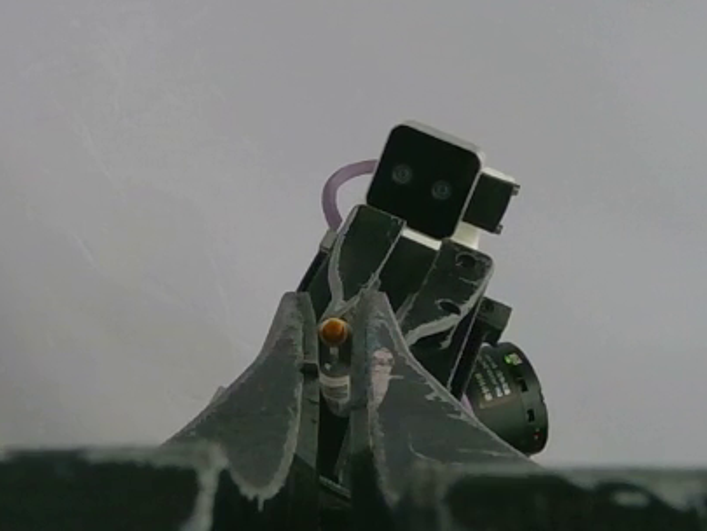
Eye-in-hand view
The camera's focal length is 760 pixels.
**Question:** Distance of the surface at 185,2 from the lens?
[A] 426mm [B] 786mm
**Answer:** B

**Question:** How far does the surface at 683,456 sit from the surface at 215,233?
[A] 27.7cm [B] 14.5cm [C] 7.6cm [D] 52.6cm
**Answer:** D

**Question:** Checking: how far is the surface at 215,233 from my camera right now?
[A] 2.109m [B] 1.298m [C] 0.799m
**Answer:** C

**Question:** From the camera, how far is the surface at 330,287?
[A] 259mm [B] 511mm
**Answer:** A

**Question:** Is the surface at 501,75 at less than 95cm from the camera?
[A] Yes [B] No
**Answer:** A

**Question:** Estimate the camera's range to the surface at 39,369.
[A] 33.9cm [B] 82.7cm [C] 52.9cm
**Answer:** B

